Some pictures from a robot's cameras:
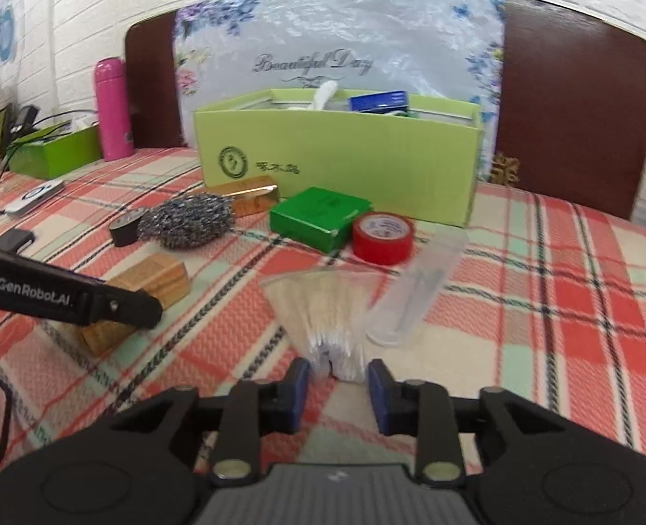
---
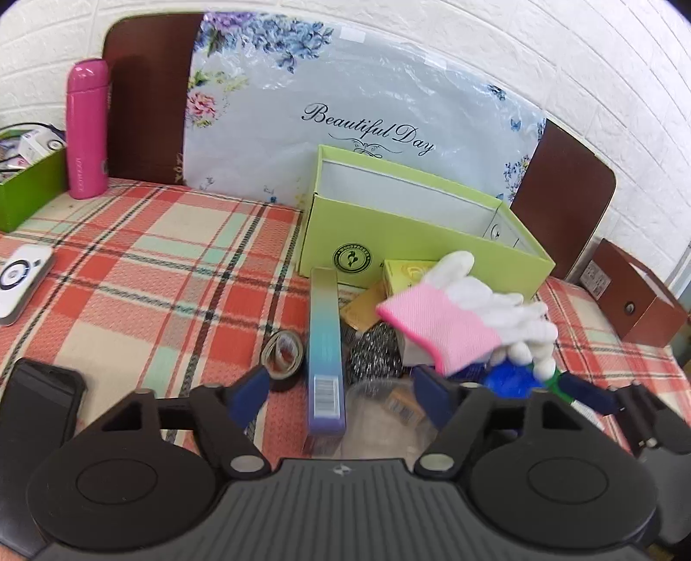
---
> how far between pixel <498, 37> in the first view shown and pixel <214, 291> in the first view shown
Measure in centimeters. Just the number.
39.1
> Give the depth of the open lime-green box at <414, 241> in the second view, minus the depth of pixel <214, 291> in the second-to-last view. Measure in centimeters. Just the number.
5.9
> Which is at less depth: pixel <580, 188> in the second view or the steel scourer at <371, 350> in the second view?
steel scourer at <371, 350> in the second view
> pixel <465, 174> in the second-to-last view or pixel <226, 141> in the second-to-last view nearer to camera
pixel <465, 174> in the second-to-last view
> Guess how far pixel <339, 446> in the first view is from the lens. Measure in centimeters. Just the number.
13.5
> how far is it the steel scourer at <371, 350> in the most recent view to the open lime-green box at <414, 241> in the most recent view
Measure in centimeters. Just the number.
11.5
